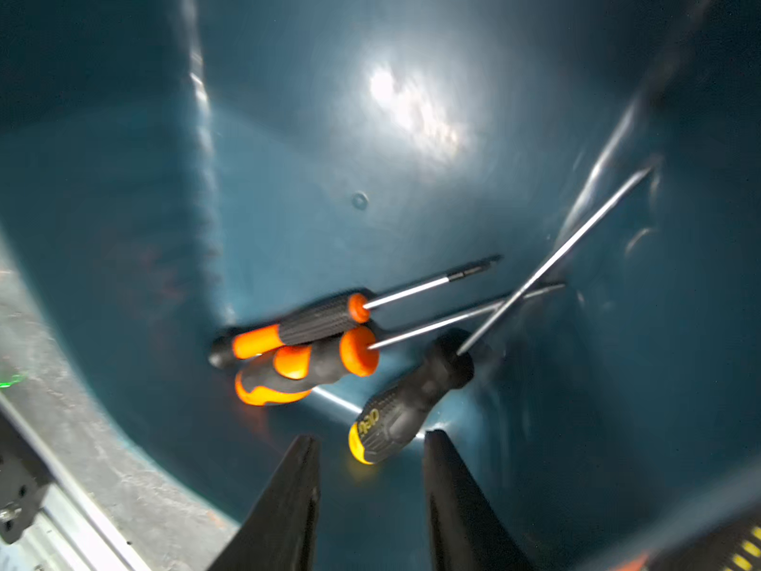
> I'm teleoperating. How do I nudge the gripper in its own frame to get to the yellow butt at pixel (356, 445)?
0.006 meters left, then 0.039 meters down, then 0.034 meters forward
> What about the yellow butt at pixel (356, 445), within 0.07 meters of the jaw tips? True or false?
true
